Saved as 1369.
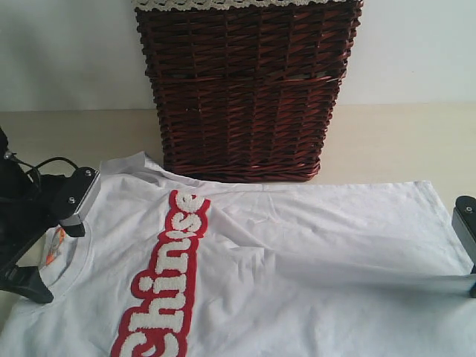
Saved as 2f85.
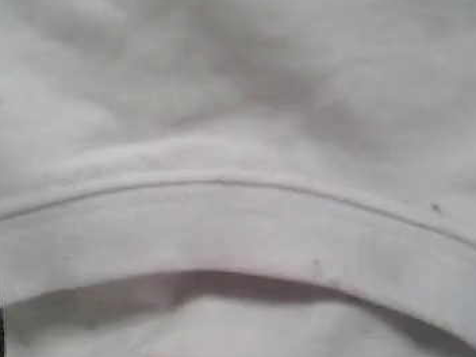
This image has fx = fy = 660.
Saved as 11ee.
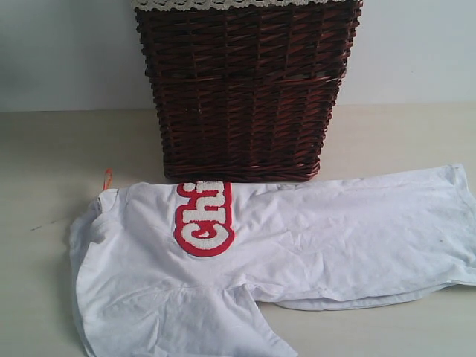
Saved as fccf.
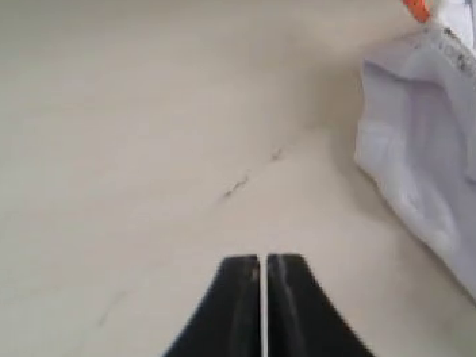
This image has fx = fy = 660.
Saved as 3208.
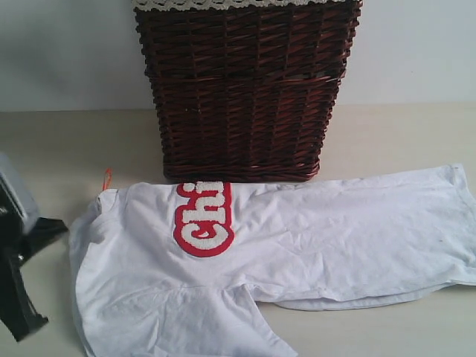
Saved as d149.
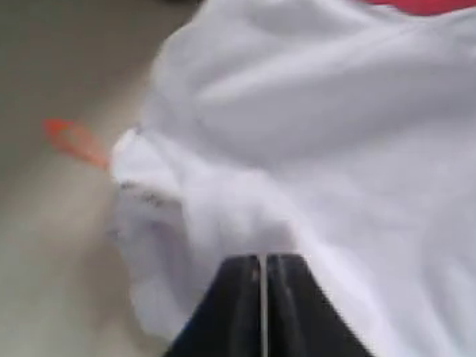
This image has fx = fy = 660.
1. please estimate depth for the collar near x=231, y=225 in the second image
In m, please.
about 0.137 m
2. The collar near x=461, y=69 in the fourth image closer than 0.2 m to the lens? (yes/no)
no
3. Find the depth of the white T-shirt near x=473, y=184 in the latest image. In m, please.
about 0.233 m
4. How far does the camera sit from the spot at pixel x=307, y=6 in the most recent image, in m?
about 0.274 m
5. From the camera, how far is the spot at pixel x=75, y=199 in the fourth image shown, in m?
about 0.323 m
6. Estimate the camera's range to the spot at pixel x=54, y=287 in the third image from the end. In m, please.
about 0.297 m
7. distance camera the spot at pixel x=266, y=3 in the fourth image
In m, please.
about 0.377 m
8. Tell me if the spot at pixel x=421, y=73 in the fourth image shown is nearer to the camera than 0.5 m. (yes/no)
yes
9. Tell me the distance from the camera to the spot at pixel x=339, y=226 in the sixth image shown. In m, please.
about 0.257 m
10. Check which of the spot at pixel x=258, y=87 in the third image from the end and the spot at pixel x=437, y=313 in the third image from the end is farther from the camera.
the spot at pixel x=258, y=87 in the third image from the end
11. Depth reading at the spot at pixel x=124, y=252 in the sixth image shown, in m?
about 0.323 m
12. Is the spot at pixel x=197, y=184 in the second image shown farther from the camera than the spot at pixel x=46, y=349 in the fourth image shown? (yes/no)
no
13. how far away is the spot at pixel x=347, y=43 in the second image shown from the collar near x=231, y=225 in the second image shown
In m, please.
about 0.043 m
